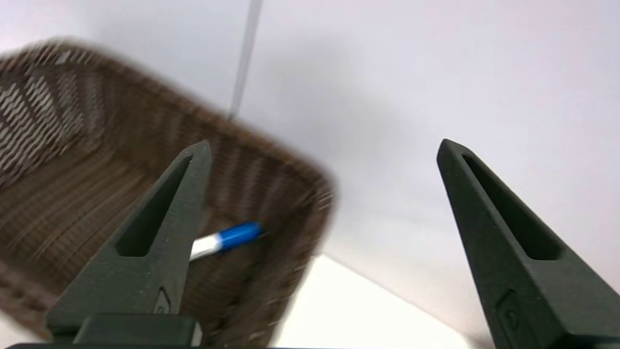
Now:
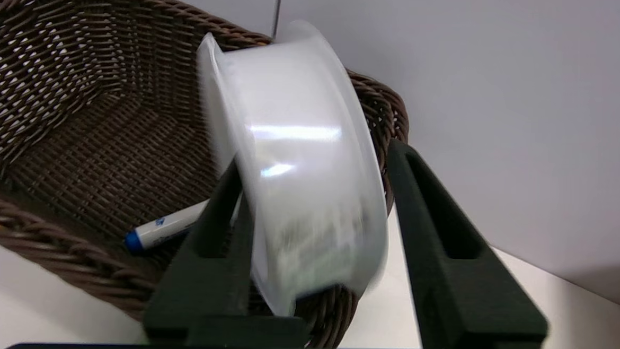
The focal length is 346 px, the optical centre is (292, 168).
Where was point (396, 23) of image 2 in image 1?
[326, 120]
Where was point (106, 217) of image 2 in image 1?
[65, 258]
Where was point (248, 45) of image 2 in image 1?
[208, 122]
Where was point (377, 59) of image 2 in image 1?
[312, 144]
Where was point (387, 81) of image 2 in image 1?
[320, 162]
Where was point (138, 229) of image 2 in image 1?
hidden
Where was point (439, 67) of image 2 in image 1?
[358, 157]
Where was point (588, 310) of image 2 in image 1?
out of view
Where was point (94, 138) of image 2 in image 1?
[65, 183]
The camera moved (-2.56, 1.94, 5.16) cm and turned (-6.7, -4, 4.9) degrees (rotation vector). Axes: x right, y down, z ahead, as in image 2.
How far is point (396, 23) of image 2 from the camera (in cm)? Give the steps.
Match in image 1: (326, 120)
Lens distortion: small
Corrected for the turn = (326, 120) rotated by (6.7, 4, -4.9) degrees = (346, 73)
Parallax in x = 346 − 396 = -50 px
Pixels from centre = 346 − 292 = 54 px
Depth = (focal length × move right − pixels from centre × move ahead) / parallax = (346 × (-2.56) − 54 × 5.16) / (-50) = (-885.76 − 278.64) / (-50) = -1164.4 / (-50) = 23.3 cm
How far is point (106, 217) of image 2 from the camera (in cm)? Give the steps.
Match in image 1: (65, 258)
Lens distortion: small
Corrected for the turn = (65, 258) rotated by (6.7, 4, -4.9) degrees = (109, 230)
Parallax in y = 230 − 217 = 13 px
Pixels from centre = 230 − 168 = 62 px
Depth = (focal length × move down − pixels from centre × move ahead) / parallax = (346 × 1.94 − 62 × 5.16) / 13 = (671.24 − 319.92) / 13 = 351.32 / 13 = 27.0 cm
